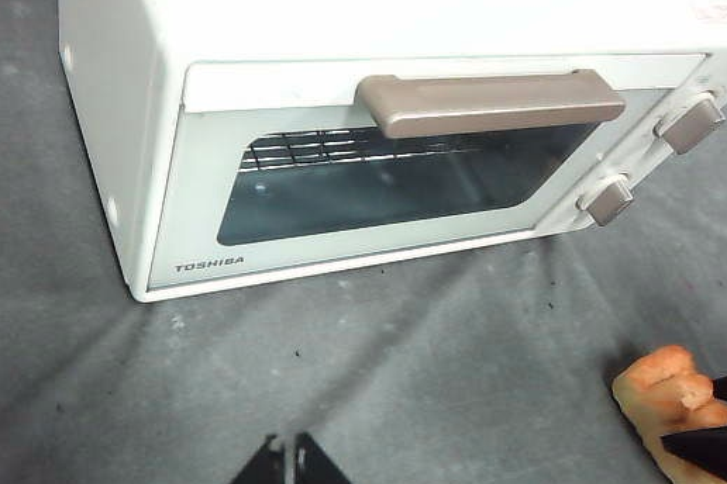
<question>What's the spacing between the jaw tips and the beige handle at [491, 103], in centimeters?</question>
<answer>Measured from the fingertips, the beige handle at [491, 103] is 20.1 centimeters away.</answer>
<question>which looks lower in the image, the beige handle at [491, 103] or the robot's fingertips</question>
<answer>The robot's fingertips are lower in the image.</answer>
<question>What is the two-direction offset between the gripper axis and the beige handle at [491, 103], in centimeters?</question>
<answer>To center the beige handle at [491, 103] on the tool axis, the gripper moves 8.6 centimeters right and 5.5 centimeters up.</answer>
